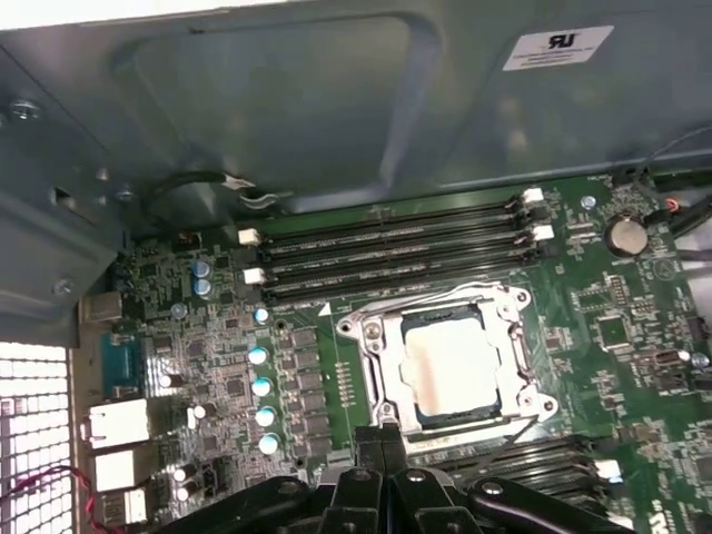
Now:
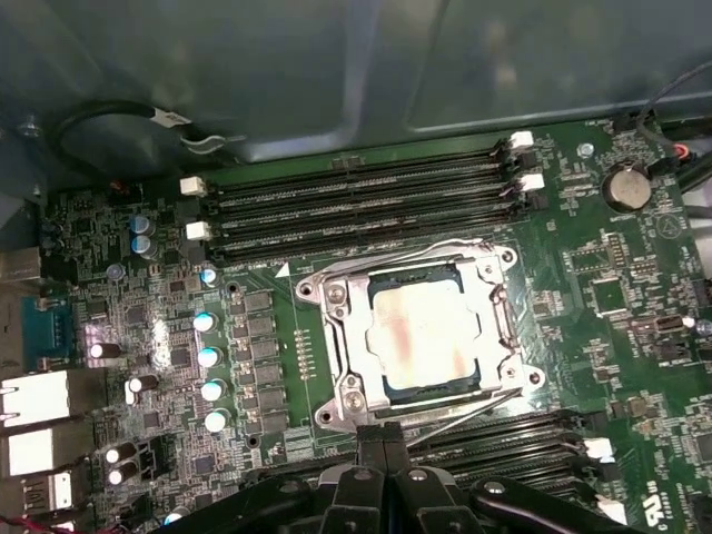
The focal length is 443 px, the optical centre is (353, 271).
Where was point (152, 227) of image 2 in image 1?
[211, 271]
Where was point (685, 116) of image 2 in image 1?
[676, 170]
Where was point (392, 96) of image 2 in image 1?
[423, 162]
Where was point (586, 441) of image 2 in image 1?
[596, 462]
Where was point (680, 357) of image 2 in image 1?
[678, 387]
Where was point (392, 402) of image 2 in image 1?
[423, 427]
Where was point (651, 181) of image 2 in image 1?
[647, 229]
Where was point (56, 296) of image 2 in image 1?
[126, 332]
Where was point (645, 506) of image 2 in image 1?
[652, 523]
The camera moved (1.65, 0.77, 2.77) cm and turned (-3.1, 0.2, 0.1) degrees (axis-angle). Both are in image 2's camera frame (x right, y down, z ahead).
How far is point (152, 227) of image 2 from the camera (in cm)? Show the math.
Match in image 1: (211, 271)
Lens distortion: small
With the camera's turn undone = (211, 271) rotated by (3.1, -0.2, -0.1) degrees = (209, 247)
Shift in x = 209 - 152 = 57 px
Pixels from centre = 209 - 353 = -144 px
Depth = (focal length × move right - pixels from centre × move ahead) / shift = (443 × 1.65 - (-144) × 2.77) / 57 = (730.95 - (-398.88)) / 57 = 1129.83 / 57 = 19.8 cm
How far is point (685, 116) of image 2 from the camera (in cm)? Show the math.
Match in image 1: (676, 170)
Lens distortion: small
With the camera's turn undone = (676, 170) rotated by (3.1, -0.2, -0.1) degrees = (678, 144)
Shift in y = 144 - 116 = 28 px
Pixels from centre = 144 - 271 = -127 px
Depth = (focal length × move down - pixels from centre × move ahead) / shift = (443 × 0.77 - (-127) × 2.77) / 28 = (341.11 - (-351.79)) / 28 = 692.9 / 28 = 24.7 cm
